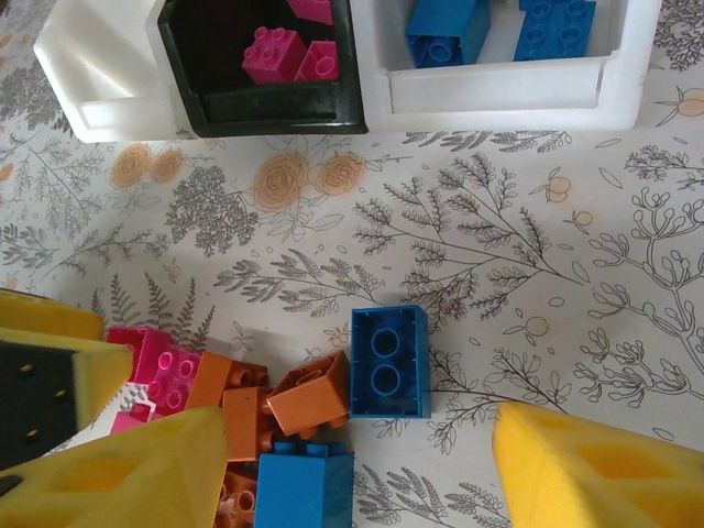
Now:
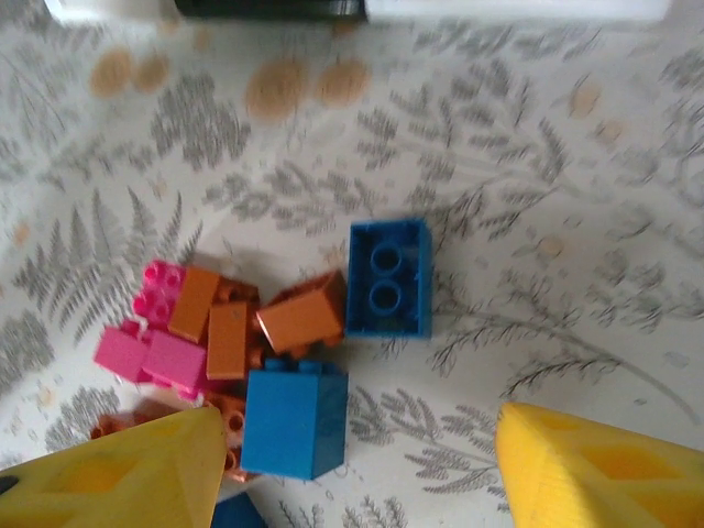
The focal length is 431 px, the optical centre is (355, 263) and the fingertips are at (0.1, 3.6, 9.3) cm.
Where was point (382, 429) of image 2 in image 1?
[389, 507]
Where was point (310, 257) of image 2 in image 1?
[316, 338]
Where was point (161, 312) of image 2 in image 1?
[174, 398]
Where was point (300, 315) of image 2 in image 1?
[307, 399]
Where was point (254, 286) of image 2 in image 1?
[263, 367]
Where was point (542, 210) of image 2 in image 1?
[528, 291]
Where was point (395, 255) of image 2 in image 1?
[394, 339]
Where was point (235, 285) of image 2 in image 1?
[246, 369]
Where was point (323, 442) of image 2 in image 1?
[332, 522]
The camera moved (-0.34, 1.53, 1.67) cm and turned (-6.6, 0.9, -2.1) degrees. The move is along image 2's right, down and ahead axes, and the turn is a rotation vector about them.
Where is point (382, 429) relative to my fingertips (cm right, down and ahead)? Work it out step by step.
Match in image 1: (389, 507)
Lens distortion: small, but the parallax is too slight for a reliable depth
Depth by eye ~ 18.3 cm
Right of the camera = (x - centre x) * depth / focal length = (382 - 355) * 18.3 / 431 = 1.1 cm
Down from the camera = (y - centre y) * depth / focal length = (429 - 263) * 18.3 / 431 = 7.0 cm
Offset = (right, down, depth) - fingertips = (1.1, 7.0, 18.3) - (0.1, 3.6, 9.3) = (1.0, 3.4, 9.0) cm
If I closed now, would that point be between the fingertips? no
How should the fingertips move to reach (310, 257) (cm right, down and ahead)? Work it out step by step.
Match in image 1: (316, 338)
Lens distortion: small
With the camera's turn undone = (316, 338) rotated by (6.6, -0.9, 2.1) degrees = (308, 286)
Parallax in y = 286 - 257 = 29 px
Pixels from centre = 286 - 263 = 23 px
Depth = (focal length * move down - pixels from centre * move ahead) / parallax = (431 * 1.53 - 23 * 1.67) / 29 = (659.43 - 38.41) / 29 = 621.02 / 29 = 21.4 cm
Right of the camera = (x - centre x) * depth / focal length = (310 - 355) * 21.4 / 431 = -2.2 cm
Down from the camera = (y - centre y) * depth / focal length = (257 - 263) * 21.4 / 431 = -0.3 cm
Offset = (right, down, depth) - fingertips = (-2.2, -0.3, 21.4) - (0.1, 3.6, 9.3) = (-2.3, -3.9, 12.1) cm
If I closed now, would that point be between the fingertips? no
